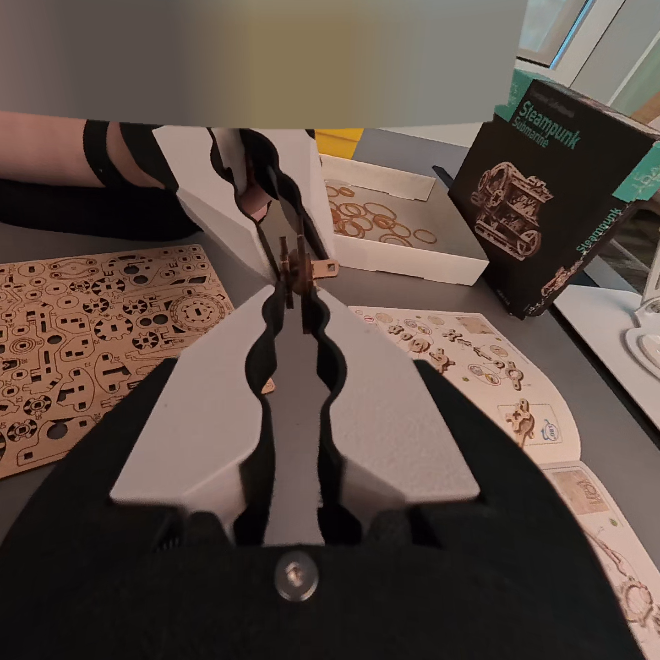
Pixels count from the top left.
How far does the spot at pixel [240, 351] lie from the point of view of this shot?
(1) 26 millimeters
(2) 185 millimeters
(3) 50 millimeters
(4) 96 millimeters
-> (4) 96 millimeters
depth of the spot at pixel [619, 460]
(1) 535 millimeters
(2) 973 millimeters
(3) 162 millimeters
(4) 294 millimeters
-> (4) 294 millimeters
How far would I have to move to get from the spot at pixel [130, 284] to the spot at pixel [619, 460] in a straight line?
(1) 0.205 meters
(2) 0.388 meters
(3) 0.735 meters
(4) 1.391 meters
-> (2) 0.388 meters
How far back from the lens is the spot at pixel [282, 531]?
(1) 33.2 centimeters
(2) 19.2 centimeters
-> (2) 19.2 centimeters
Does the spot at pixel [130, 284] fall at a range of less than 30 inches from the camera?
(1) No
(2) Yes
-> (2) Yes
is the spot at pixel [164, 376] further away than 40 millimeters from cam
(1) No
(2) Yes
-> (2) Yes
